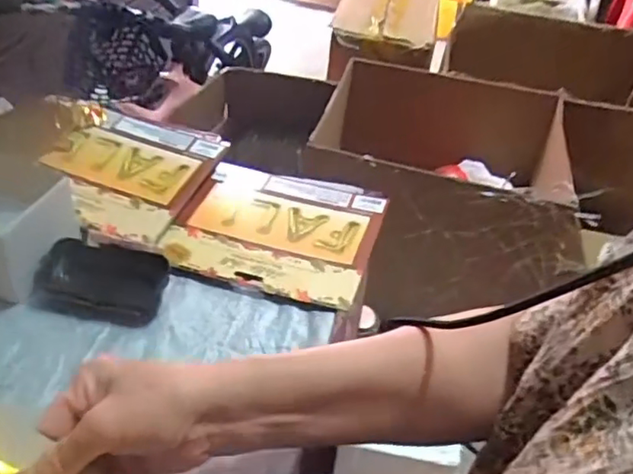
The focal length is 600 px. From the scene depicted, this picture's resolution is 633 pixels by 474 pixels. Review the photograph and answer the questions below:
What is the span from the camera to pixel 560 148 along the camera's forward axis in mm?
1078

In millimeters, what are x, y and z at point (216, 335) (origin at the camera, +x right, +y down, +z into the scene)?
(-84, 82, 495)

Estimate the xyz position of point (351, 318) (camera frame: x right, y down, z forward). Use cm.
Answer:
(2.8, 6.8, 50.3)

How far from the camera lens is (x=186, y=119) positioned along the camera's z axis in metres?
1.48

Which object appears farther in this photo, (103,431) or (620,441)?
(103,431)

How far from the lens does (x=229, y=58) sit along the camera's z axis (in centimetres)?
175.3

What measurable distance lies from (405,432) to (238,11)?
2637 millimetres

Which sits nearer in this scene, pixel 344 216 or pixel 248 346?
pixel 248 346

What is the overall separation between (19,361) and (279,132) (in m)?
1.19

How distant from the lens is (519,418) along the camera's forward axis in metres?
0.37

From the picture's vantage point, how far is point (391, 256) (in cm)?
108.0

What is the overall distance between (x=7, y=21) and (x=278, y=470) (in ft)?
3.12

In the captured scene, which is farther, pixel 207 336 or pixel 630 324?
pixel 207 336

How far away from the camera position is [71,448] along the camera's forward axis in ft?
1.10

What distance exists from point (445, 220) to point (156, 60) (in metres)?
0.68

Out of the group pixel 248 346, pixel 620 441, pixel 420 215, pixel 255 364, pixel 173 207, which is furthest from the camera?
pixel 420 215

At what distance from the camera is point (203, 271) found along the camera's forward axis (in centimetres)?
54.2

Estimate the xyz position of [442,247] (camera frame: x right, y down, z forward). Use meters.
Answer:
(0.218, 0.018, 1.060)

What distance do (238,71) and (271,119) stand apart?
7.70 inches

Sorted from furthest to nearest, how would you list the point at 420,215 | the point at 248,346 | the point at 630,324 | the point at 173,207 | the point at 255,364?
the point at 420,215
the point at 173,207
the point at 248,346
the point at 255,364
the point at 630,324

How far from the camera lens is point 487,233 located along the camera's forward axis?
100.3 cm

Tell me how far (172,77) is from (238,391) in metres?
1.33

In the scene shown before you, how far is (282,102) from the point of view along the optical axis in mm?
1599
